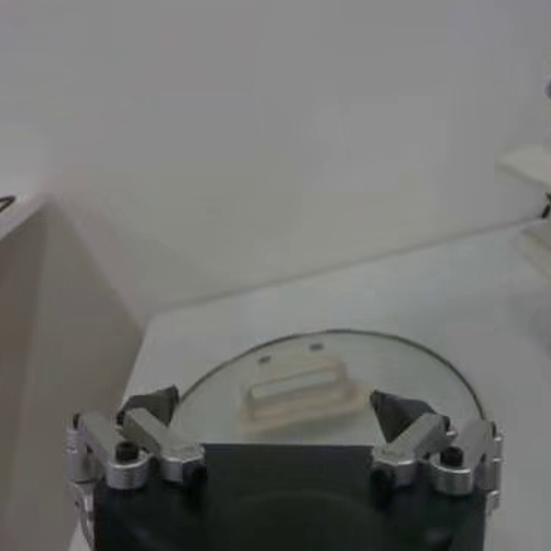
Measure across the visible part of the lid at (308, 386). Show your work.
Real size ≈ 25.7 cm
Endpoints: (196, 384), (473, 389)
Size in pixels = sqrt((473 - 196)^2 + (389 - 384)^2) = 277 px
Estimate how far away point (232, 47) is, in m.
0.537
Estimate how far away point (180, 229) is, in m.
0.629
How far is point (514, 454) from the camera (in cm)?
34.2
